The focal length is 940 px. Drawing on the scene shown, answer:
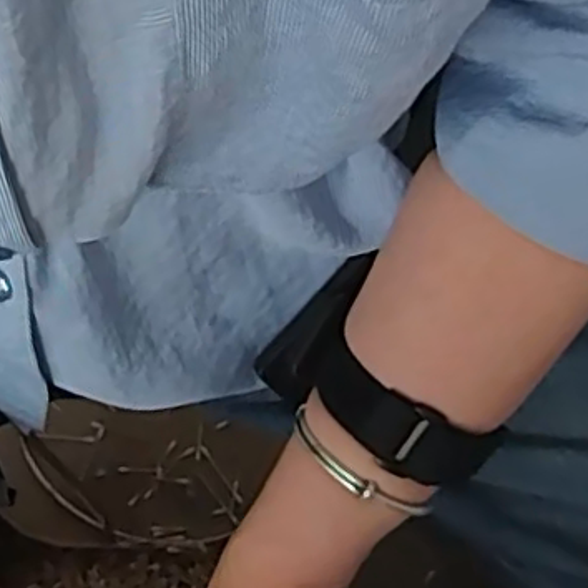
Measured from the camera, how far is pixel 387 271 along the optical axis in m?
0.34

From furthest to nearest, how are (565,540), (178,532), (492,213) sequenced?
(178,532) > (565,540) > (492,213)

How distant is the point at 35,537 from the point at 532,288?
67.2 centimetres

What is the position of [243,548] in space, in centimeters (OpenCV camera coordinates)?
(-1.9, 9.7, 34.6)

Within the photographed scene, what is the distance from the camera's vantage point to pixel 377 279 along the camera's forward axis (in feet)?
1.13

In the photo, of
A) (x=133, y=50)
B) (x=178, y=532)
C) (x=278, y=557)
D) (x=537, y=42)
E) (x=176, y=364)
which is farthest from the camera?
(x=178, y=532)

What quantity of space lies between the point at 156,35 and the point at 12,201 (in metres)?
0.05

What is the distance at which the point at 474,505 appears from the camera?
0.44m

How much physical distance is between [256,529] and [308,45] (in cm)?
18.8

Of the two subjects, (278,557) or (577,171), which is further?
(278,557)

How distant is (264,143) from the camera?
0.27 meters

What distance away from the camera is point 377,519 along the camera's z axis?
1.104 feet

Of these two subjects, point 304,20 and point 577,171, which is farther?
point 577,171

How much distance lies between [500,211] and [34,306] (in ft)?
0.52

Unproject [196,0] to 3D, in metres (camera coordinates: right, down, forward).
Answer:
(-0.020, -0.060, 0.204)

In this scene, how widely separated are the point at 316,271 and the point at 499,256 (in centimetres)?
11.2

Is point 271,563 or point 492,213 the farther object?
point 271,563

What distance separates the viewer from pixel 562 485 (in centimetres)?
41.8

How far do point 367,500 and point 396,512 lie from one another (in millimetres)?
14

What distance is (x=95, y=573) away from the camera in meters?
0.81

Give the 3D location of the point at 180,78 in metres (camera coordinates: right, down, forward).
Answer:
(-0.026, -0.048, 0.219)

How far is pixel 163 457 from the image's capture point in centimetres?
92.0

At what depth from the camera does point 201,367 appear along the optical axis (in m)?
0.38
